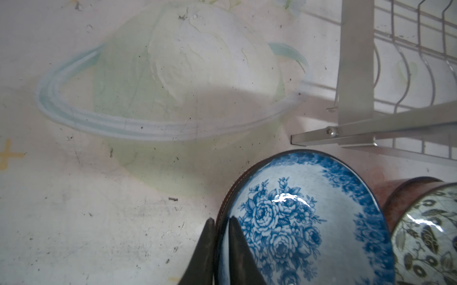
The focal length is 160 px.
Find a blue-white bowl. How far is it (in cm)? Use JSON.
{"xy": [302, 204], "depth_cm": 12.3}
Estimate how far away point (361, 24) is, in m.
0.137
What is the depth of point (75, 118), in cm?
14.6
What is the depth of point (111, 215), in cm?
14.5
